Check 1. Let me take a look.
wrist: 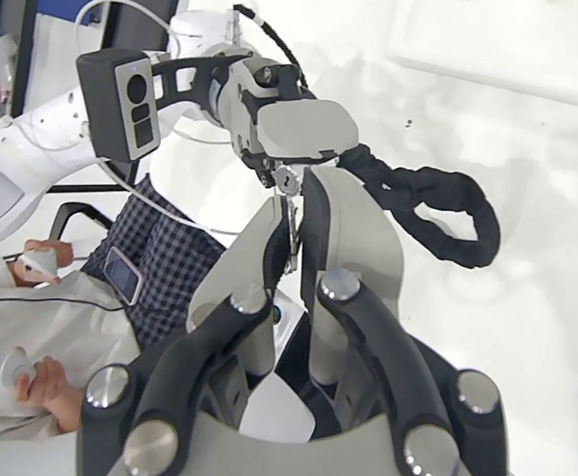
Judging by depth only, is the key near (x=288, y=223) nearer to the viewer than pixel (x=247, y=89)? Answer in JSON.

{"answer": true}

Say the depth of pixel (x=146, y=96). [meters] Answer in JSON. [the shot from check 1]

{"answer_m": 0.24}

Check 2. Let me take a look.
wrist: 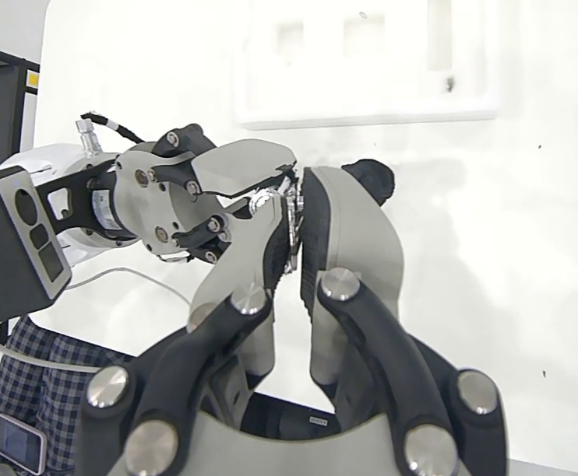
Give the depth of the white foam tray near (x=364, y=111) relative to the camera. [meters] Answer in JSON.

{"answer_m": 0.40}

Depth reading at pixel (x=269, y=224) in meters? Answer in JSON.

{"answer_m": 0.11}

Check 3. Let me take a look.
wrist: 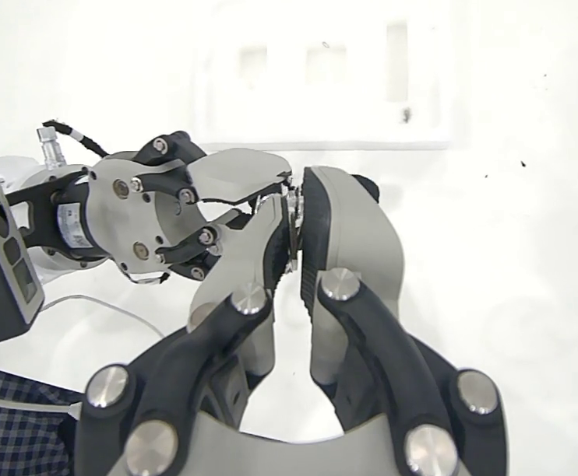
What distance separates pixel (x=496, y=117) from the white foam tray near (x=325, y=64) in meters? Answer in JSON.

{"answer_m": 0.21}

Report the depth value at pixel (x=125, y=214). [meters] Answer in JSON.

{"answer_m": 0.22}

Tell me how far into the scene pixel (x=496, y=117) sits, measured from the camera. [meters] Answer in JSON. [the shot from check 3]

{"answer_m": 0.41}

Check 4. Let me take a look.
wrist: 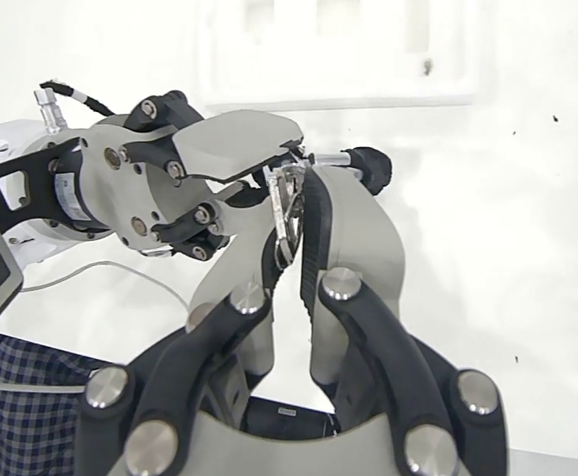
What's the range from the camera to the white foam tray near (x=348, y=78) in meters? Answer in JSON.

{"answer_m": 0.38}

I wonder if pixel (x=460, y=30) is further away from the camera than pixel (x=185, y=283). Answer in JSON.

{"answer": false}

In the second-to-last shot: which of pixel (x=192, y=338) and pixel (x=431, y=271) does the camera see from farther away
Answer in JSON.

{"answer": "pixel (x=431, y=271)"}

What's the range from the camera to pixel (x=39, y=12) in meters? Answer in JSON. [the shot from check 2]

{"answer_m": 1.46}

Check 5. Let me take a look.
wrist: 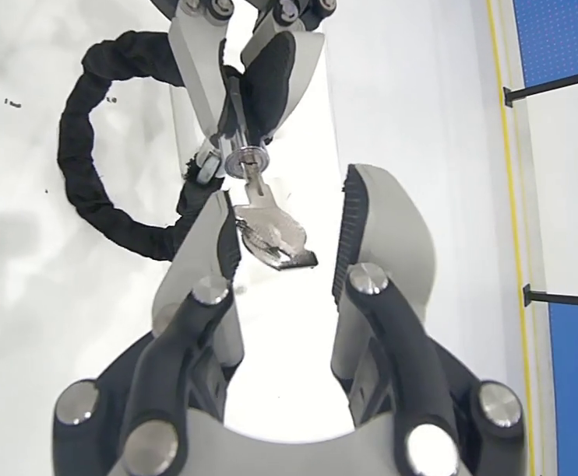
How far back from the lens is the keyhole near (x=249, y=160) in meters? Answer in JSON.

{"answer_m": 0.15}

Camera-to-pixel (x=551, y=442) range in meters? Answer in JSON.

{"answer_m": 2.77}

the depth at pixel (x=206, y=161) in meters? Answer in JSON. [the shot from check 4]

{"answer_m": 0.15}

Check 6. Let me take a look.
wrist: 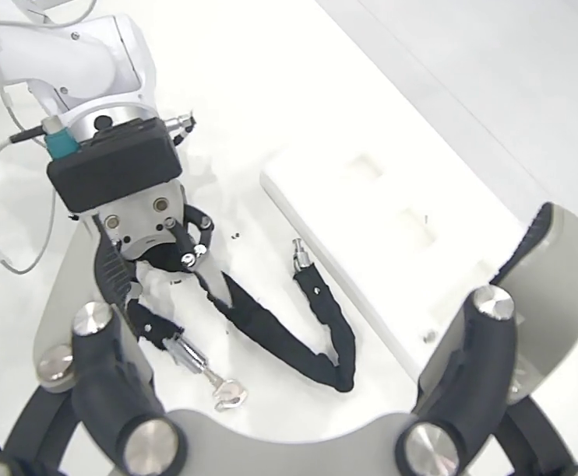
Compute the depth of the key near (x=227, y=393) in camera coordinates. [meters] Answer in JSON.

{"answer_m": 0.39}

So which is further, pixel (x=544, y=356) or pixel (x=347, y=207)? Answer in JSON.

{"answer": "pixel (x=347, y=207)"}

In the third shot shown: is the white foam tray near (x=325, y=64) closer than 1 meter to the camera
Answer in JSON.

{"answer": true}

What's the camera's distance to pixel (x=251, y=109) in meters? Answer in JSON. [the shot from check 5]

{"answer_m": 0.16}

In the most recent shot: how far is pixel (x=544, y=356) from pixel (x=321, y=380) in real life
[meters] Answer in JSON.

{"answer_m": 0.31}

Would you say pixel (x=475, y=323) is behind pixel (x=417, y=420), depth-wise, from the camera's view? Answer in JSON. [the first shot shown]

{"answer": true}

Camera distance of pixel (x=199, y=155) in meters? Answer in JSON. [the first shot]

{"answer_m": 0.65}

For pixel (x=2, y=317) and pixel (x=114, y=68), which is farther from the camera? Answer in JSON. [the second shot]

{"answer": "pixel (x=114, y=68)"}

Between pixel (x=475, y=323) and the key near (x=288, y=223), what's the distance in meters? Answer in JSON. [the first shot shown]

{"answer_m": 0.36}

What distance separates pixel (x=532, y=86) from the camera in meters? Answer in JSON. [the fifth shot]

{"answer_m": 2.44}

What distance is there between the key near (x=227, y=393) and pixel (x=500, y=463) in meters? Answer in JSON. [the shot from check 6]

{"answer_m": 0.29}

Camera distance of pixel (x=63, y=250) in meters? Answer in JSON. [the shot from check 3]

{"answer_m": 0.26}

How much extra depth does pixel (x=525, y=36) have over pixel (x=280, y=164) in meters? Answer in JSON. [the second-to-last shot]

{"answer_m": 1.98}

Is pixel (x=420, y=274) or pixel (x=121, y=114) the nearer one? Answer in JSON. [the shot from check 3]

{"answer": "pixel (x=420, y=274)"}

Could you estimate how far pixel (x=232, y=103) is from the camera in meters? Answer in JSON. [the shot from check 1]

{"answer_m": 0.28}

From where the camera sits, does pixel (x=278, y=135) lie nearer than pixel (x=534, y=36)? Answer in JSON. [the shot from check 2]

{"answer": false}

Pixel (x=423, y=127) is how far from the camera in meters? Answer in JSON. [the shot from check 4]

{"answer_m": 0.40}

